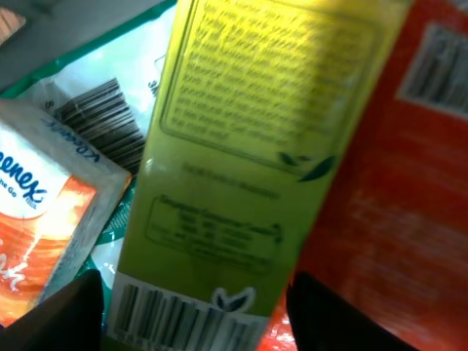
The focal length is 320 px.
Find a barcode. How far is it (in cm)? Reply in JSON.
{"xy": [97, 113], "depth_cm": 11.6}
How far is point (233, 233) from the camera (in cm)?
6.4
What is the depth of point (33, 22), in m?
0.105
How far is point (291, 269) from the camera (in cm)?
6.5
